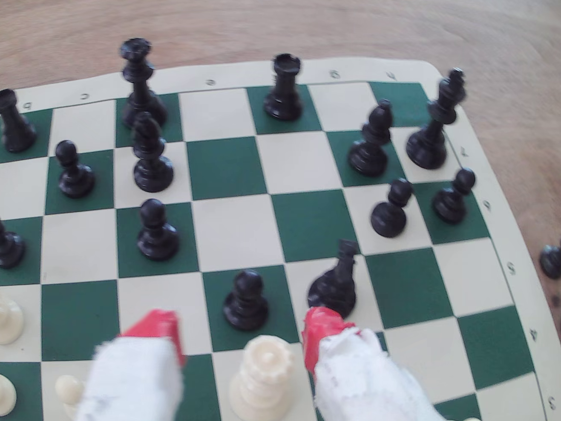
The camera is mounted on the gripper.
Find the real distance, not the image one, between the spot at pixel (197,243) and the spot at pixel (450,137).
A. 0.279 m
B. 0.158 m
B

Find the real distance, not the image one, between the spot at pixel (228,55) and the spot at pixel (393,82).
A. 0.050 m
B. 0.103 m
B

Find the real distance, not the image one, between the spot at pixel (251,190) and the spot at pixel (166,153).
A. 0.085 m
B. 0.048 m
B

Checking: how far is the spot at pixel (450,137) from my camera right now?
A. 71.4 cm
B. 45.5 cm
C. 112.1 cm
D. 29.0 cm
D

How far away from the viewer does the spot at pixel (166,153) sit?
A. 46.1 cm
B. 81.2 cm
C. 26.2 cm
C

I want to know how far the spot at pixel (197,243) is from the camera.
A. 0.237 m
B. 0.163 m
A

